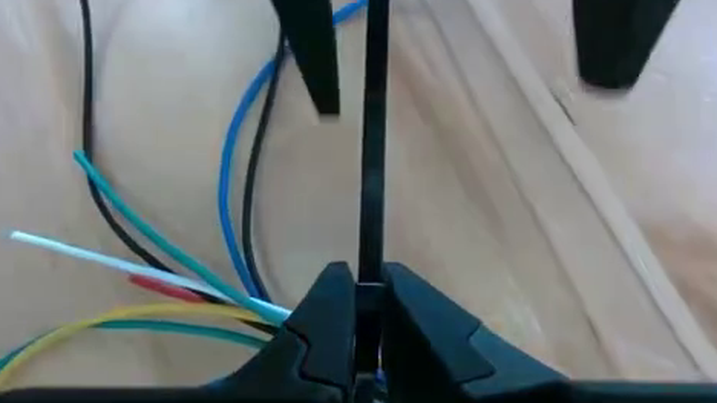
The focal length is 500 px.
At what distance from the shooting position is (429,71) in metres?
0.147

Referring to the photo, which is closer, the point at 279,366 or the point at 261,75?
the point at 279,366

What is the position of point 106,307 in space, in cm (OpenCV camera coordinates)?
(-7.3, 3.1, 14.0)

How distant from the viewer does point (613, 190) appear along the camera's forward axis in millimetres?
137

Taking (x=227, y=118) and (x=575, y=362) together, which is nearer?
(x=575, y=362)

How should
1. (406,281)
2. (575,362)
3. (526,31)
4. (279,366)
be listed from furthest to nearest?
(526,31)
(575,362)
(406,281)
(279,366)

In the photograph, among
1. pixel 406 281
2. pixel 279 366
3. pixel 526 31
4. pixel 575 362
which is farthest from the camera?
pixel 526 31

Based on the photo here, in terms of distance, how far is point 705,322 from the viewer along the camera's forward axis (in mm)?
127

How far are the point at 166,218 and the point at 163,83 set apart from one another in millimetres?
43

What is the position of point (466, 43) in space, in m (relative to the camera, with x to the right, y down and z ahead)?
(0.031, -0.046, 0.148)

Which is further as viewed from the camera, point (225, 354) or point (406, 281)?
point (225, 354)

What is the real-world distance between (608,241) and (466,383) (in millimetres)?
93

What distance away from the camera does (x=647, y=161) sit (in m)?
0.138

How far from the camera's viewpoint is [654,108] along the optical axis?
0.462ft

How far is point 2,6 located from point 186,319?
0.414 feet

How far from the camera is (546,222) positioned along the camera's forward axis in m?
0.137

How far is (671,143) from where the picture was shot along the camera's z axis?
0.455ft

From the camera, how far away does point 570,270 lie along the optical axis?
0.134m

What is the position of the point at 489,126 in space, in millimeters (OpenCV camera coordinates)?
(37, -21, 143)

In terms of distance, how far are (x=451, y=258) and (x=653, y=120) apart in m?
0.067

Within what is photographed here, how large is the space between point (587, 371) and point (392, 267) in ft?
0.204

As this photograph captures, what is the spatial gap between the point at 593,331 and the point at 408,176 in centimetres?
6.2

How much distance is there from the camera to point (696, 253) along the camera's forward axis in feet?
0.434
